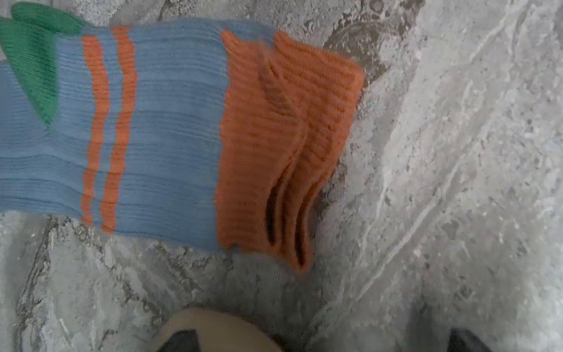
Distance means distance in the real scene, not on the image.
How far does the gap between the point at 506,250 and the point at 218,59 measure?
127 millimetres

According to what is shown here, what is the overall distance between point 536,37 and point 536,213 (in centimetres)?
5.1

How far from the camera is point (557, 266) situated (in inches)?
3.70

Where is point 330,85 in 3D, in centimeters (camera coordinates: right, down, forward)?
(1.9, -3.1, 12.3)

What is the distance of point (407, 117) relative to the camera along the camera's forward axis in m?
0.115

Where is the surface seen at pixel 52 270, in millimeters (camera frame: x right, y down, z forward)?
(-133, 52, 223)

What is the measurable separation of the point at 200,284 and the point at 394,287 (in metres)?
0.091

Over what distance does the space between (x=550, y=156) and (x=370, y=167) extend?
57 mm

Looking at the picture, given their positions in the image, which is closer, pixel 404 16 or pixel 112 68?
pixel 404 16

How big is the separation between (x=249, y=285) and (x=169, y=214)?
0.048 meters

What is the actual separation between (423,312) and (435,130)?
0.060 m

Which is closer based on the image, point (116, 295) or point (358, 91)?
point (358, 91)

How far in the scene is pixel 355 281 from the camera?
0.417ft

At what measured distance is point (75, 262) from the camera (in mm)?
212

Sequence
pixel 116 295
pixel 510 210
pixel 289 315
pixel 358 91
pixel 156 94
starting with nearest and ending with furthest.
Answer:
pixel 510 210
pixel 358 91
pixel 289 315
pixel 156 94
pixel 116 295

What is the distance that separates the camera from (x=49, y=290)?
8.85 inches

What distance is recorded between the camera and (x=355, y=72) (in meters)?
0.119

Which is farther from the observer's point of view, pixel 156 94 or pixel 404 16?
pixel 156 94

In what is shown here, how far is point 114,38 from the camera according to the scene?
0.567ft

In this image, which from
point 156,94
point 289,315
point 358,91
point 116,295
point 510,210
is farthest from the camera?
point 116,295

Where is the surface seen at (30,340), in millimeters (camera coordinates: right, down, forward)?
(-152, 94, 235)

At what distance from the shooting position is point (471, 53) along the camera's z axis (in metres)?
0.104

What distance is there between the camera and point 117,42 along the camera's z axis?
0.564 ft
